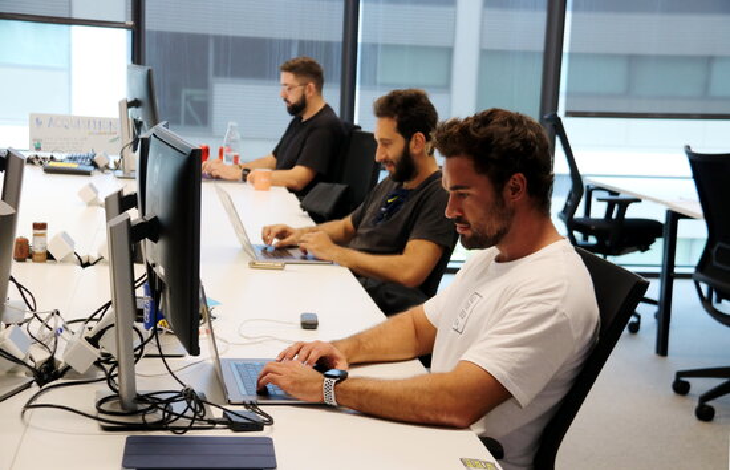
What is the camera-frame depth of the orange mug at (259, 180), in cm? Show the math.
Opposite edges: (247, 179), (271, 179)
Actual size across the line of sight ~ 11.5 cm
Apparent size = 271 - 247 = 24 px
Focal length ~ 900 px
Distance = focal length * actual size / apparent size = 900 * 11.5 / 24 = 431.2 cm
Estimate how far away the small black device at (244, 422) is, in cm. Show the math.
Opposite edges: (225, 420), (265, 420)
Actual size across the line of sight ~ 7.3 cm
Apparent size = 265 - 225 = 40 px
Distance = focal length * actual size / apparent size = 900 * 7.3 / 40 = 164.2 cm
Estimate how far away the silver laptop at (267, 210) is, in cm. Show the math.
Opposite edges: (215, 184), (329, 263)
Actual size across the line of sight ~ 46.0 cm
Apparent size = sqrt((329 - 215)**2 + (263 - 184)**2) = 139 px
Distance = focal length * actual size / apparent size = 900 * 46.0 / 139 = 297.8 cm
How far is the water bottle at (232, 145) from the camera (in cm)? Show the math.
Opposite edges: (232, 121), (230, 163)
Actual size across the line of sight ~ 25.8 cm
Apparent size = sqrt((232 - 230)**2 + (163 - 121)**2) = 42 px
Distance = focal length * actual size / apparent size = 900 * 25.8 / 42 = 552.9 cm
